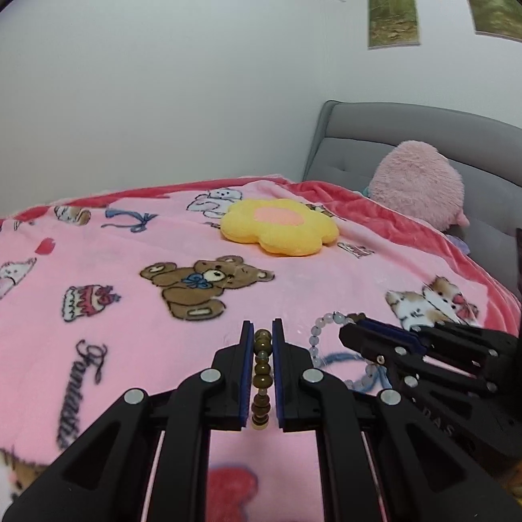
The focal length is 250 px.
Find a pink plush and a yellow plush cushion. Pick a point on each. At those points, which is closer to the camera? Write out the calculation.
Pink plush: pixel (414, 182), depth ~ 74.7 cm
Yellow plush cushion: pixel (283, 227), depth ~ 57.7 cm
Comparison: 57.7 < 74.7
Closer to the camera: yellow plush cushion
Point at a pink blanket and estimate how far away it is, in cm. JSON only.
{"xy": [73, 305], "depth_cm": 31.3}
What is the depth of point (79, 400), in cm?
19.0
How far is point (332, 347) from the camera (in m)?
0.333
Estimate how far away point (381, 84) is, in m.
1.024
